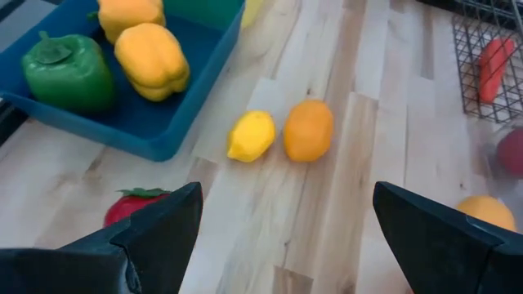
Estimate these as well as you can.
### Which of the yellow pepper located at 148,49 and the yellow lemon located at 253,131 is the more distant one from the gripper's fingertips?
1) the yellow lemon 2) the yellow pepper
2

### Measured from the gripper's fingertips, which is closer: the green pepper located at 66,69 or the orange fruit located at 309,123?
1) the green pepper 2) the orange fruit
2

